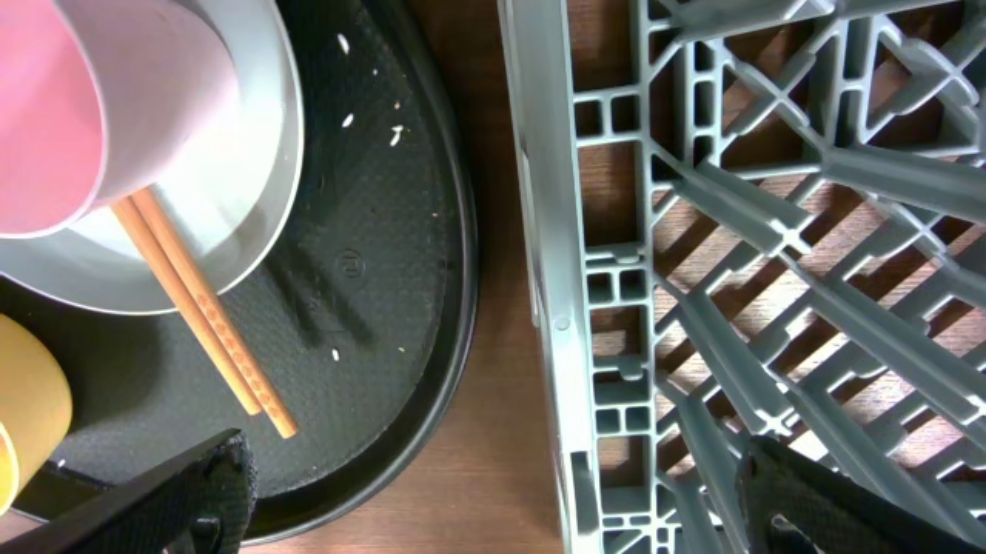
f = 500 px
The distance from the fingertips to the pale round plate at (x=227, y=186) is 7 in.
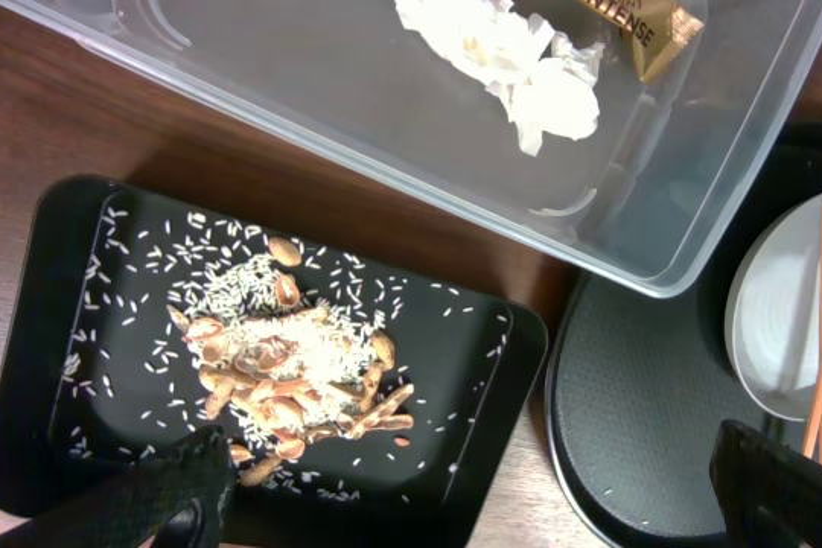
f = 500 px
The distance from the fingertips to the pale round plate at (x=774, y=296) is 14 in.
